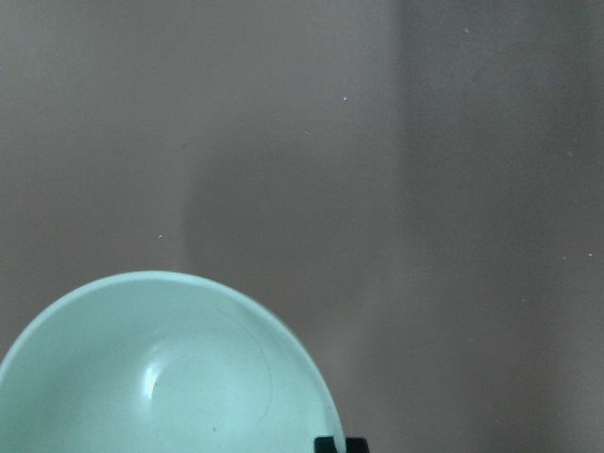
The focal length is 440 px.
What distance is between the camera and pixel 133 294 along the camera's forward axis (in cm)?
19.7

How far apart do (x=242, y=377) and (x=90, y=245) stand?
0.216m

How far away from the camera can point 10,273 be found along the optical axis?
0.386 m

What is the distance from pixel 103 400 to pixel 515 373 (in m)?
0.222

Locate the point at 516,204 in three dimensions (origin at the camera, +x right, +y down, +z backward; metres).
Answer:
(0.125, -0.012, -0.255)

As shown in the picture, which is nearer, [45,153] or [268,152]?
[268,152]

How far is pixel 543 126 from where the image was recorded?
250mm

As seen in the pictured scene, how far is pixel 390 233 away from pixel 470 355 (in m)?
0.087

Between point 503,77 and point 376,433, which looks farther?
point 376,433

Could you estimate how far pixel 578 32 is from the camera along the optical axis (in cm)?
24.5

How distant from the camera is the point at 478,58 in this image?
262mm

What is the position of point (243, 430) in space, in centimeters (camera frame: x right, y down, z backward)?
(-2.8, 9.6, -20.4)

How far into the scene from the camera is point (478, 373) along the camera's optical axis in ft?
0.853

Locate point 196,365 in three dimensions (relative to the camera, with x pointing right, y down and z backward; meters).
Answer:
(-0.051, 0.067, -0.209)

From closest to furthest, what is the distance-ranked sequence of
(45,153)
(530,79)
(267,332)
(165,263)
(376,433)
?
(267,332) → (530,79) → (376,433) → (165,263) → (45,153)

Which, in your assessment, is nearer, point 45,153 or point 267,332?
point 267,332

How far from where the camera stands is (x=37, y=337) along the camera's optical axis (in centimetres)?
19.0

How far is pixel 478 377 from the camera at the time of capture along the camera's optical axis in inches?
10.22

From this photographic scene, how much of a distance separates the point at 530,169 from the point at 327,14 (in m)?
0.164

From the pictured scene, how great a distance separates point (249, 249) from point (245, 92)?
0.368 ft

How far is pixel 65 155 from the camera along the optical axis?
0.366 metres

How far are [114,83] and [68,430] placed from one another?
0.262 m

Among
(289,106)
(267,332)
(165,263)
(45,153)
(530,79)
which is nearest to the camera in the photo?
(267,332)
